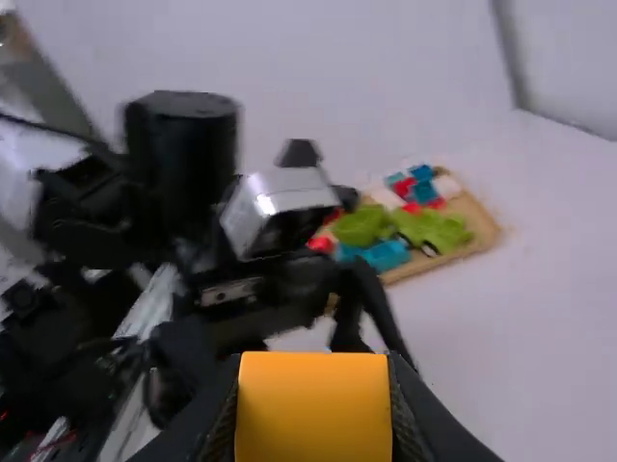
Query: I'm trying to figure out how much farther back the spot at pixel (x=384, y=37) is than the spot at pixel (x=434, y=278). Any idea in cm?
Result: Approximately 25.5 centimeters.
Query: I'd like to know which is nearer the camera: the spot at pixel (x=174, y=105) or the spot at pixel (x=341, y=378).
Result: The spot at pixel (x=341, y=378).
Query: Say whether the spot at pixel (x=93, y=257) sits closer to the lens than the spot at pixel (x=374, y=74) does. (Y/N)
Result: Y.
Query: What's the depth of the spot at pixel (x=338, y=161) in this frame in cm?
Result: Approximately 79.9 centimeters.
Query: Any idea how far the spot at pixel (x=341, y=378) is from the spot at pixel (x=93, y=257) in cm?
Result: Approximately 22.8 centimeters.
